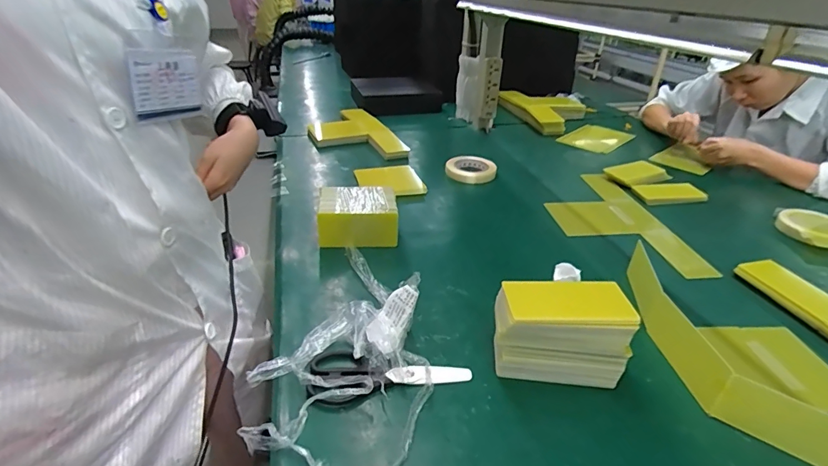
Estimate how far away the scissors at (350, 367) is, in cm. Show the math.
Opposite edges: (306, 396), (460, 367)
Real span across the line of sight ≈ 19.0 cm
Apparent span = √((460 - 306)² + (396 - 367)²) = 157 px
Focal length ≈ 430 px
Depth = focal length · real span / apparent span = 430 · 19.0 / 157 = 52.0 cm
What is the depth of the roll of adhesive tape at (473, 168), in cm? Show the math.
Opposite edges: (444, 167), (496, 173)
Real span across the line of sight ≈ 13.0 cm
Apparent span = √((496 - 444)² + (173 - 167)²) = 52 px
Depth = focal length · real span / apparent span = 430 · 13.0 / 52 = 107.5 cm
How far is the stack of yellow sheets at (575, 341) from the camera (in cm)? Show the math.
Opposite edges: (494, 331), (637, 330)
Real span across the line of sight ≈ 17.6 cm
Apparent span = √((637 - 494)² + (331 - 330)²) = 143 px
Depth = focal length · real span / apparent span = 430 · 17.6 / 143 = 52.9 cm
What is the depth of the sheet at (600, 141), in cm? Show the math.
Opposite edges: (555, 140), (635, 135)
Real span across the line of sight ≈ 25.2 cm
Apparent span = √((635 - 555)² + (140 - 135)²) = 80 px
Depth = focal length · real span / apparent span = 430 · 25.2 / 80 = 135.4 cm
